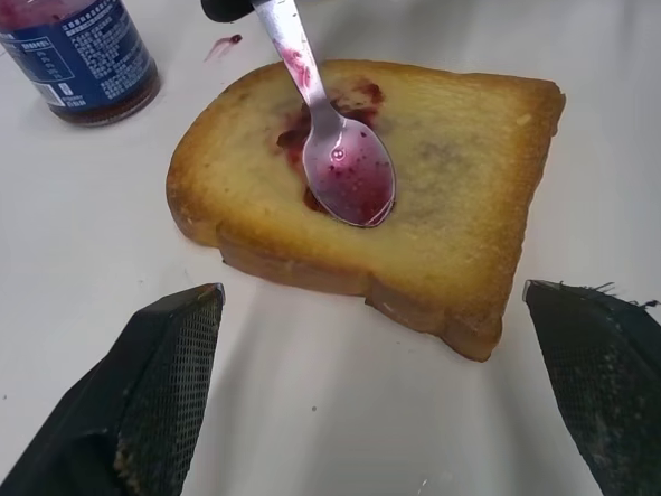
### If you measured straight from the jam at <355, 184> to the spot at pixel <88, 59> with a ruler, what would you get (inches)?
5.6 in.

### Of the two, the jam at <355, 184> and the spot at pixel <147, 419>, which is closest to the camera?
The spot at pixel <147, 419>.

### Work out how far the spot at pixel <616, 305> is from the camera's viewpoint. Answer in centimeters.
7.2 cm.

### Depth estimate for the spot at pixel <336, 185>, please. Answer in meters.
0.139 m.

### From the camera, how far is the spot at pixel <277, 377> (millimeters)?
133 mm.

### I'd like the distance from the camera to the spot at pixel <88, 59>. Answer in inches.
7.7 in.

